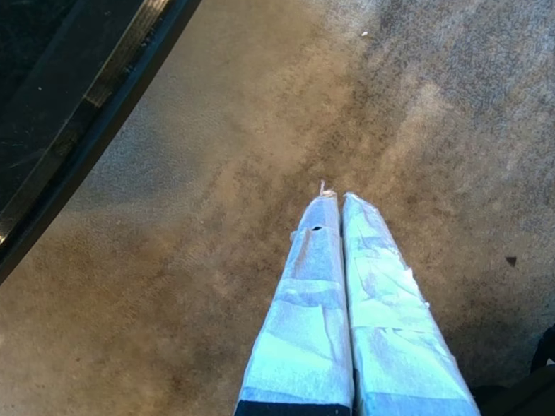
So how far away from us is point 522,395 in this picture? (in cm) around 35.9 cm
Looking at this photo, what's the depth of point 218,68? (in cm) around 53.8 cm
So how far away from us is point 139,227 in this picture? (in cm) around 55.3 cm
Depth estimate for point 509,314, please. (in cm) around 54.9 cm
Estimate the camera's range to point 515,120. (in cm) around 53.2 cm
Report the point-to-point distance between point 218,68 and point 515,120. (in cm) around 35.2 cm
